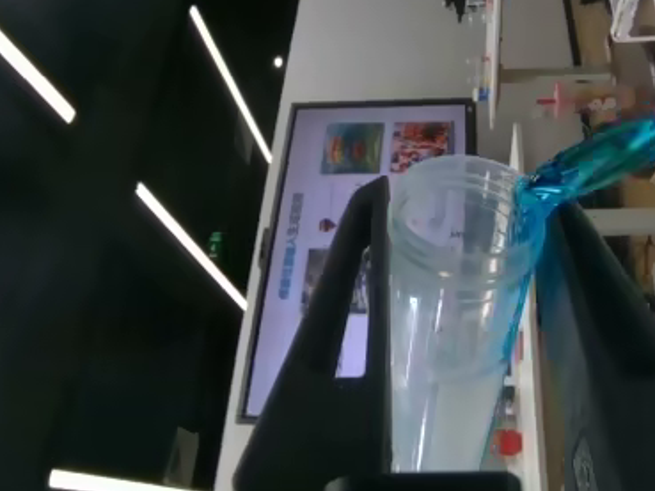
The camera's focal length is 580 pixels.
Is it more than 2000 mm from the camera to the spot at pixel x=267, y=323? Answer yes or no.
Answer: Yes
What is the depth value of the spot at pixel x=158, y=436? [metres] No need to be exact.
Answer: Around 4.45 m.
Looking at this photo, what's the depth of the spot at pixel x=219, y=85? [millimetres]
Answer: 5199 mm, roughly.
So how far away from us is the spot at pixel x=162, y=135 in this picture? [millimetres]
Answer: It's 4722 mm away.
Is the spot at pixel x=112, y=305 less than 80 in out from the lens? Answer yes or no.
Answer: No
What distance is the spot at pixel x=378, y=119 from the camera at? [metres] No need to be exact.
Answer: Around 3.40 m.
